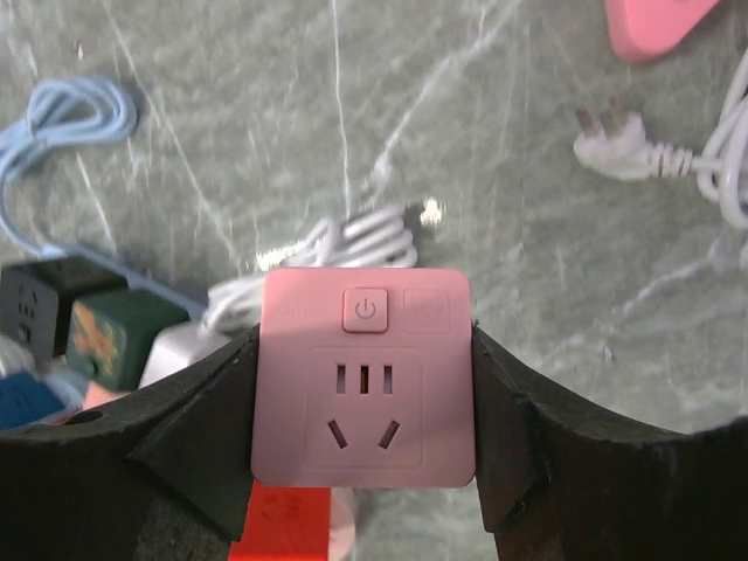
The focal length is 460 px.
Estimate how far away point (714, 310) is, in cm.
25.6
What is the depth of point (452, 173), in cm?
29.5
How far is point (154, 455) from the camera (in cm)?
7.4
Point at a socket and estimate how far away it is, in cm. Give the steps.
Location: (365, 394)
Edge pixels: (363, 269), (363, 486)
Size in the image = 486 - 269 = 217 px
Physical size ≈ 5.7 cm
Distance from the camera = focal length * physical size / size in the image = 460 * 5.7 / 217 = 12.1 cm
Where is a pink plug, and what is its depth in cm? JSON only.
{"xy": [648, 28], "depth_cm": 22.1}
